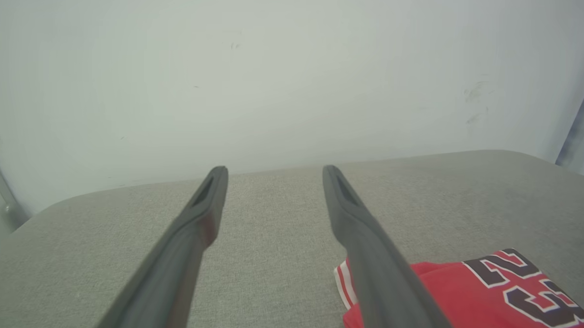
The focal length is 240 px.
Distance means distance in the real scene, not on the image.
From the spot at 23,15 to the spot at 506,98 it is 133.8 centimeters.
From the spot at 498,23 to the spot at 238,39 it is 74.2 centimeters.
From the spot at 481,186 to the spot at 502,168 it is 12.5 centimeters.
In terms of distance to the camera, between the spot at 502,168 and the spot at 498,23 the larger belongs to the spot at 498,23.
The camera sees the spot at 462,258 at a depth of 28.6 centimeters.
